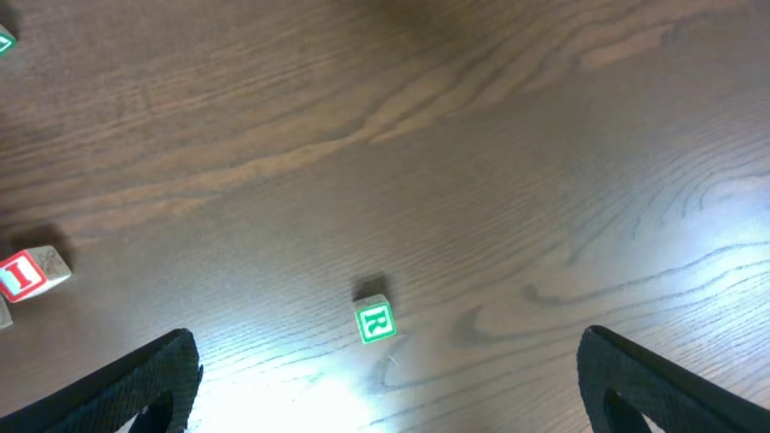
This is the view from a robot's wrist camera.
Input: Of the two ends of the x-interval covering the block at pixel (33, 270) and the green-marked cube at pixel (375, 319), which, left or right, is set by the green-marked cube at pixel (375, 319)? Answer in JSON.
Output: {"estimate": "right"}
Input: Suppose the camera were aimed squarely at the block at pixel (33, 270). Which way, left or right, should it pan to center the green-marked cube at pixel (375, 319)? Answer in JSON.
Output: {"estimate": "right"}
